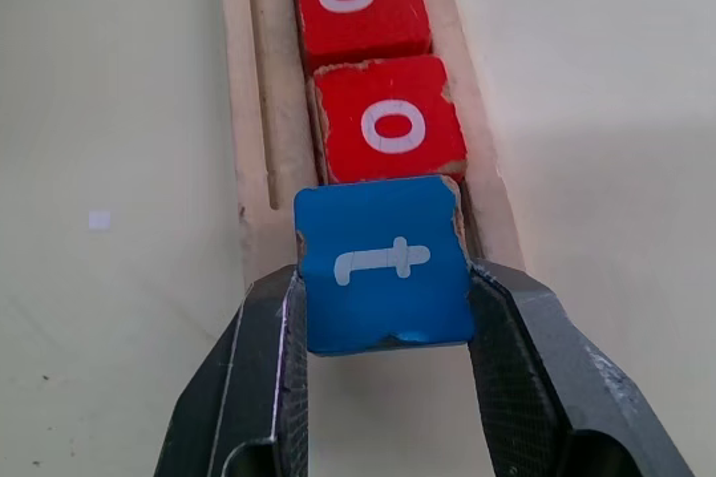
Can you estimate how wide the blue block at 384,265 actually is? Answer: Probably around 30 mm.
